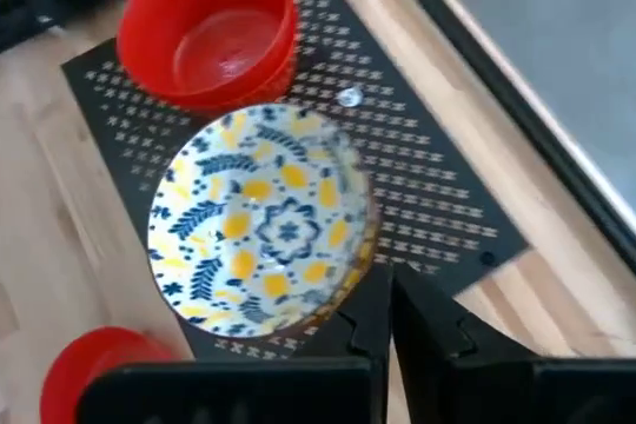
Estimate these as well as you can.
[INFO] the top floral bowl at (259, 219) est. width: 10.9 cm
[INFO] spatial distance the top floral bowl at (259, 219) to the red bowl at (201, 57): 15.0 cm
